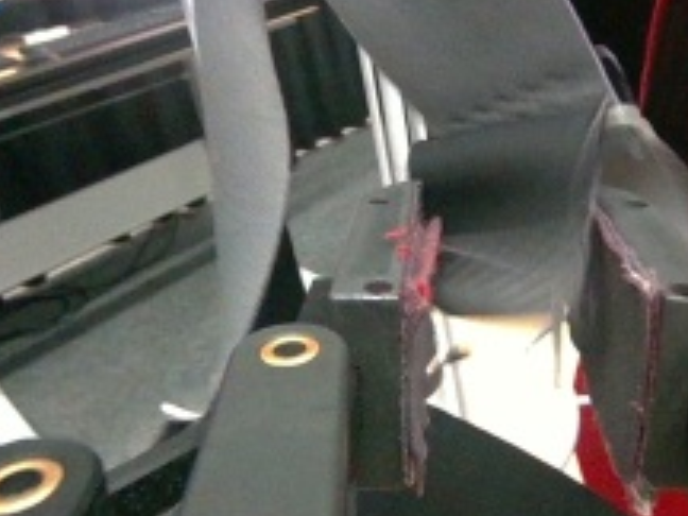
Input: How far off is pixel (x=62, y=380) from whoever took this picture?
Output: ~180.9 centimeters
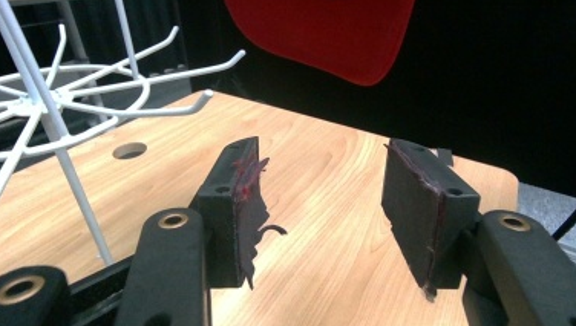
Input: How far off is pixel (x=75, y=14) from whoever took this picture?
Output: ~196.0 centimeters
